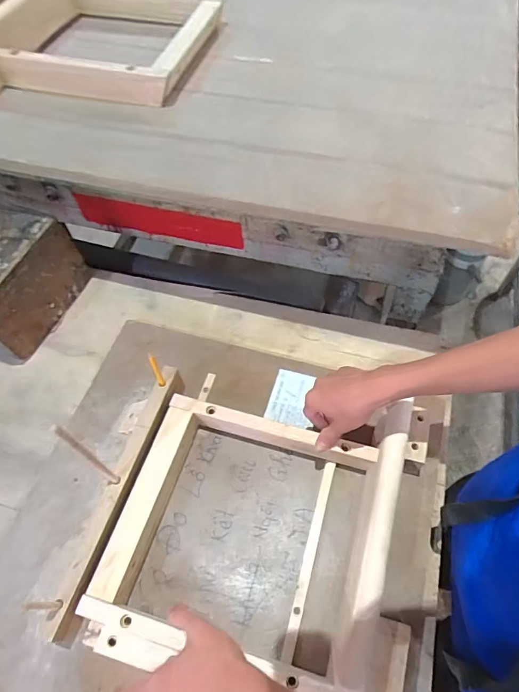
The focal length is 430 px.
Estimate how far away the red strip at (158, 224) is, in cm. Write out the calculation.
Opposite edges: (78, 207), (242, 236)
Actual span ≈ 30.6 cm
Apparent span = √((242 − 78)² + (236 − 207)²) = 167 px
Distance = focal length × actual span / apparent span = 430 × 30.6 / 167 = 78.8 cm
